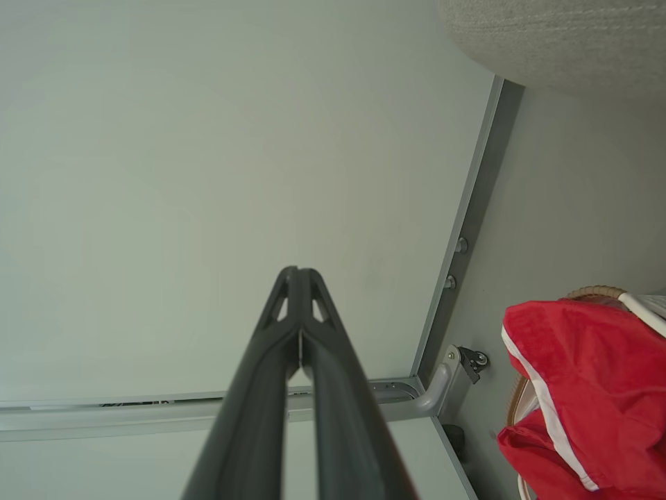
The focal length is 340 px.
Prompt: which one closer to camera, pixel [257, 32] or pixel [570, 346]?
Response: pixel [570, 346]

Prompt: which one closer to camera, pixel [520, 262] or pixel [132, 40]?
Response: pixel [132, 40]

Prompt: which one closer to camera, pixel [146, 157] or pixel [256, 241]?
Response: pixel [146, 157]

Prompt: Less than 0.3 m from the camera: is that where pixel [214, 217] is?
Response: No

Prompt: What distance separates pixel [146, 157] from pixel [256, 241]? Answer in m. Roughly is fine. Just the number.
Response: 0.25

